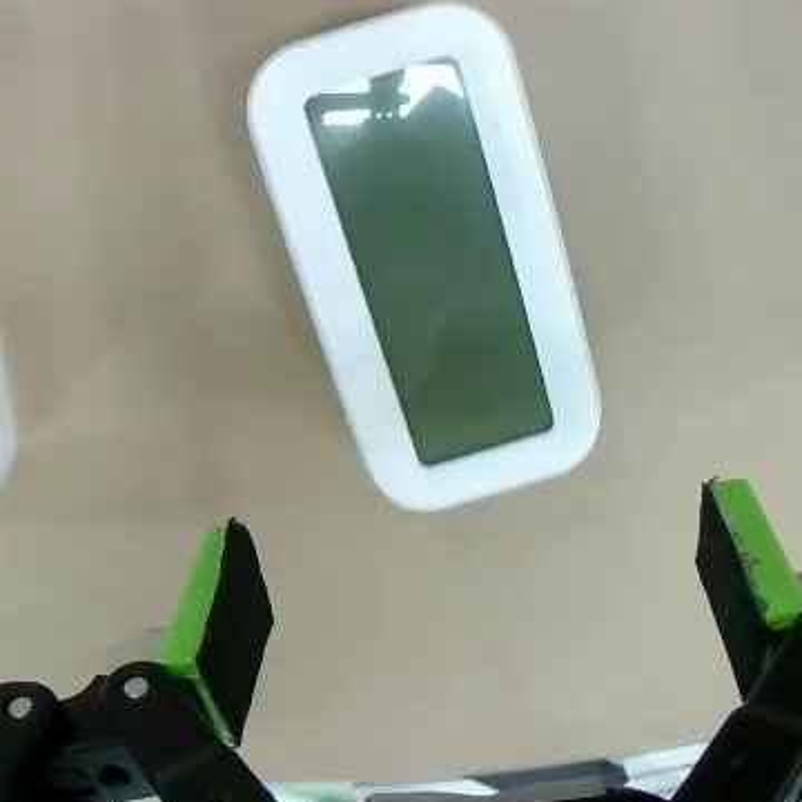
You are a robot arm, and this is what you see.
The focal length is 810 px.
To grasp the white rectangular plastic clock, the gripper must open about 6.9cm.
